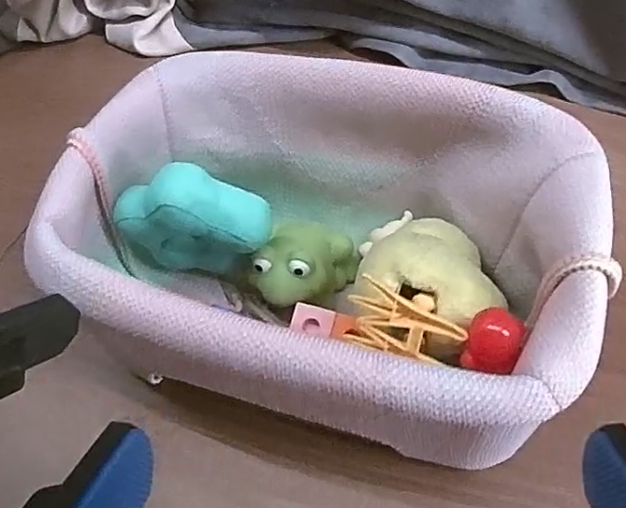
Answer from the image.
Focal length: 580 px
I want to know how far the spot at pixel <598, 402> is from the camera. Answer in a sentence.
The distance between the camera and the spot at pixel <598, 402> comes out to 26.3 cm.
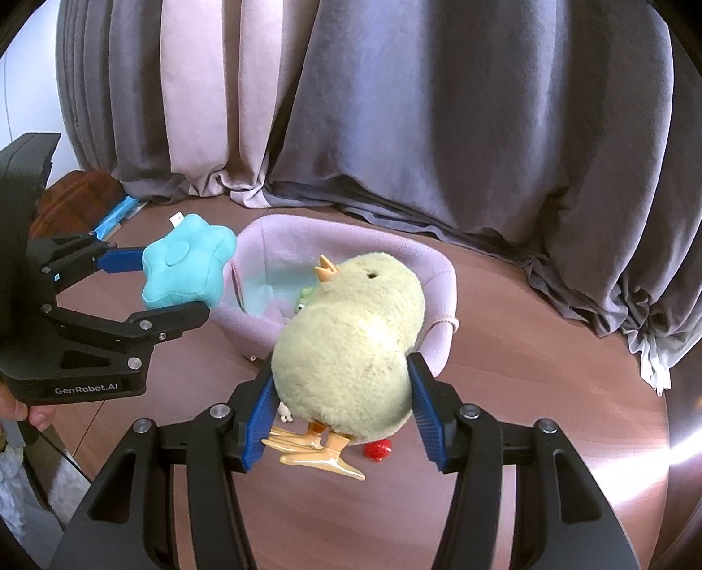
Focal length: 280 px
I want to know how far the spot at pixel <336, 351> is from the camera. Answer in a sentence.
The distance between the camera and the spot at pixel <336, 351> comes out to 8.3 cm.
